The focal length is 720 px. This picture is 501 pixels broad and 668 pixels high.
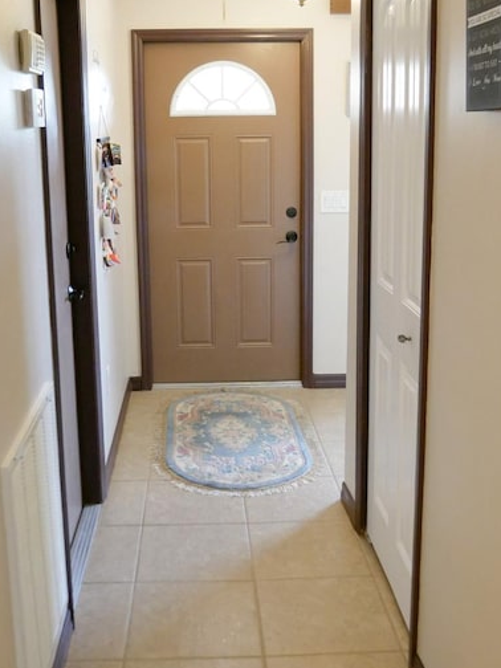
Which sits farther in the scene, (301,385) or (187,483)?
(301,385)

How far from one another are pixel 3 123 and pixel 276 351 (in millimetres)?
2912

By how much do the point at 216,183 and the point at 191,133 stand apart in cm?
32

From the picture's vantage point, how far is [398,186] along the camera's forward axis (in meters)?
2.15

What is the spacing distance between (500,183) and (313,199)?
269 cm

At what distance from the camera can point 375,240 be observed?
8.02 ft

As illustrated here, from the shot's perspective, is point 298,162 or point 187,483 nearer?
point 187,483

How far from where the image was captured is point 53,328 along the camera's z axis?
6.97ft

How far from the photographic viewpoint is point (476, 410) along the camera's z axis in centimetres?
158

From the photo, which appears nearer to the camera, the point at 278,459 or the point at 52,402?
the point at 52,402

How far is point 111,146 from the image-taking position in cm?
324

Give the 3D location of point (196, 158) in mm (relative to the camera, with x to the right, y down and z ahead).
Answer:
(-305, -999, 4003)

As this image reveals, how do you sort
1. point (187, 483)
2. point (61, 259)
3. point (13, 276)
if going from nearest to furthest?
point (13, 276)
point (61, 259)
point (187, 483)

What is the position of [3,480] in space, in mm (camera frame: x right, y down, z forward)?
(-529, 309, 1559)

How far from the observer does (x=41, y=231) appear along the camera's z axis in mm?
1976

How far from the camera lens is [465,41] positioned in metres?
1.48

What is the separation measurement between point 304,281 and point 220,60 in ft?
4.39

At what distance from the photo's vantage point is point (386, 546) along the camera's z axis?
2.52 meters

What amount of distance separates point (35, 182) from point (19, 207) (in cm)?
20

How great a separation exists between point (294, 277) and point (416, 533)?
2342 millimetres

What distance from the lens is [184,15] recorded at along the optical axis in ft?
12.3

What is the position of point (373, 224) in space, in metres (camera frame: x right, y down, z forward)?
(0.42, -0.38, 2.47)

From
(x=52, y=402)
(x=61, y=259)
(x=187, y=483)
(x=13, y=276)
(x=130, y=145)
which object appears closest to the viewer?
(x=13, y=276)
